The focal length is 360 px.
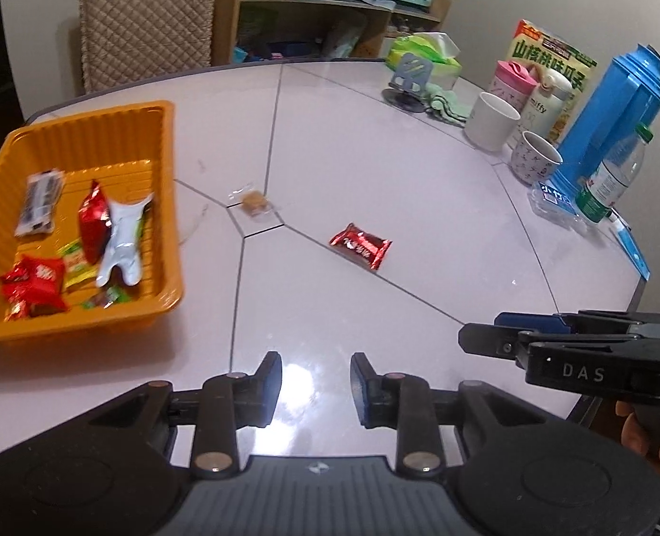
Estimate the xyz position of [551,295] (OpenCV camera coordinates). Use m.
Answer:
(0.294, 0.035, 0.404)

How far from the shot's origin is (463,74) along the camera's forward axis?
4.087 feet

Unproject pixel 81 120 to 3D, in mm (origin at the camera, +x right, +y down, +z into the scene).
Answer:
(-279, -170, 304)

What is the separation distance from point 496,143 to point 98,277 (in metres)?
0.624

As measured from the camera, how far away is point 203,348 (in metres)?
0.270

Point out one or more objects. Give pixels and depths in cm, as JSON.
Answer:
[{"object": "glossy pale counter", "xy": [298, 381], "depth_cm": 27.3}]

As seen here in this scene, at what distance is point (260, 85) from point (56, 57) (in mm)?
1039

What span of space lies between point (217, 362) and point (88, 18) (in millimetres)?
1093

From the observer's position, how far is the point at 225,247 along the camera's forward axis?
13.04 inches

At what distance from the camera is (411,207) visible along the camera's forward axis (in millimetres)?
430

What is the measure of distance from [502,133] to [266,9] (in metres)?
1.182

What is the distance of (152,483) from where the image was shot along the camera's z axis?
1.90 inches

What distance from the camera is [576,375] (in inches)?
4.86

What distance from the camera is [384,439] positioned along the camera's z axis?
0.259 m

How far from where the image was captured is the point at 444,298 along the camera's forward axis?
35.7cm

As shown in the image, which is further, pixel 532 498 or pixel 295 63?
pixel 295 63

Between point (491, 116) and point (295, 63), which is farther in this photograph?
point (295, 63)

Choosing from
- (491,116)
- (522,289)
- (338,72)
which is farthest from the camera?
(338,72)
